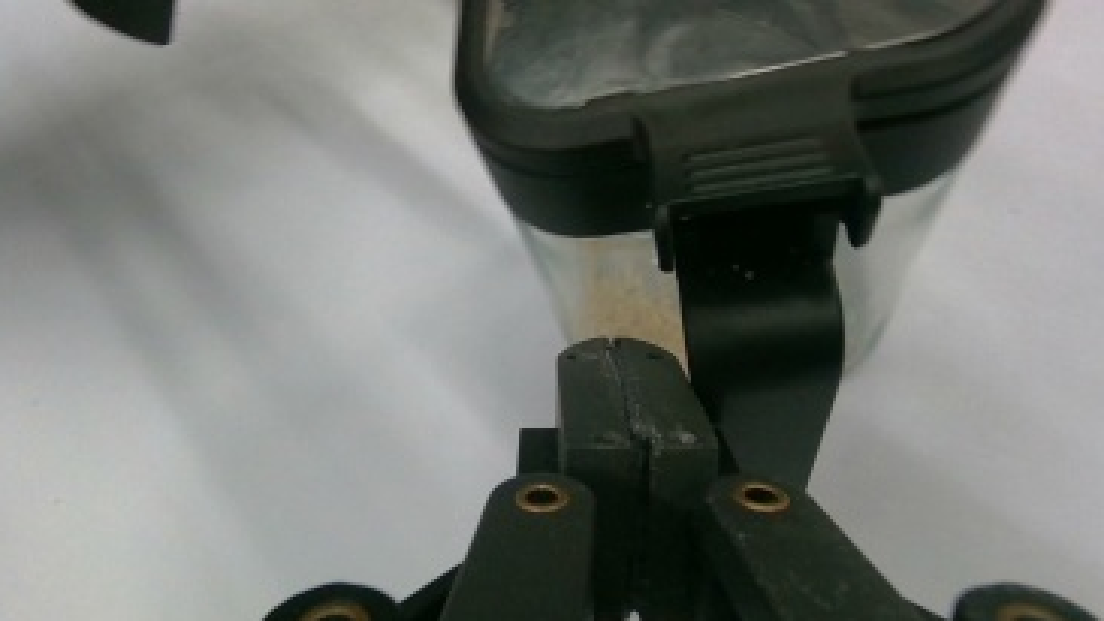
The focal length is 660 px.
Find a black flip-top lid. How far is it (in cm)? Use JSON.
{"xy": [662, 110], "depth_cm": 8.3}
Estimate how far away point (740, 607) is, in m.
0.061
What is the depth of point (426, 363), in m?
0.177
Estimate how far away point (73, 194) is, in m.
0.246
